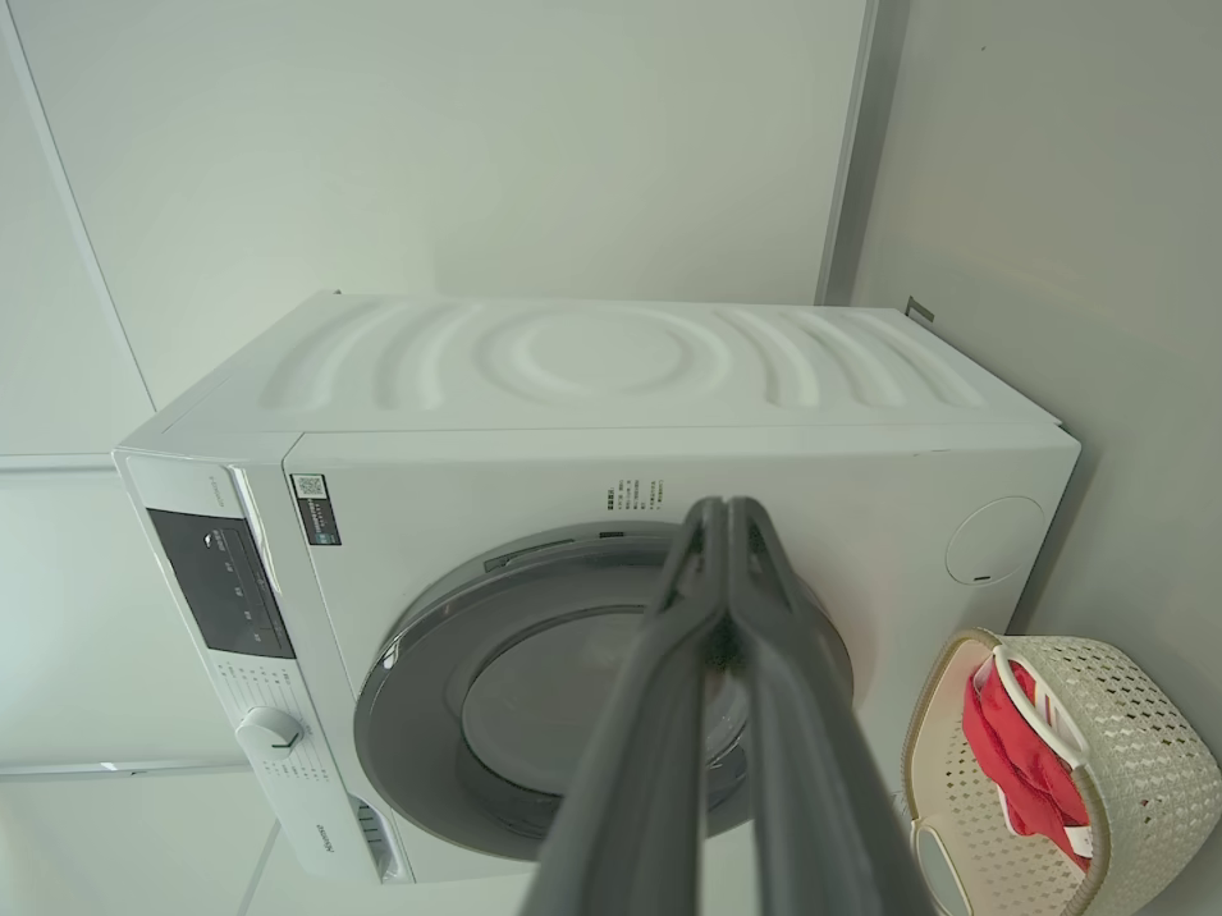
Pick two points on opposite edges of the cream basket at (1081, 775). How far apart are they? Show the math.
Physical span ≈ 28.0 cm
Edges: (905, 775), (1220, 775)
Span in the image = 1220 − 905 = 315 px
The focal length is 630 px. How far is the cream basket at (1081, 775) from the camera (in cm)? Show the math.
Depth = focal length × physical span / span in the image = 630 × 28.0 / 315 = 56.0 cm
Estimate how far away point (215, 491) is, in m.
0.423
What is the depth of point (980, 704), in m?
0.554
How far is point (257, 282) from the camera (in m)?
0.852
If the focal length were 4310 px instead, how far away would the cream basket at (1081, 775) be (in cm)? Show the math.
Depth = focal length × physical span / span in the image = 4310 × 28.0 / 315 = 383.1 cm
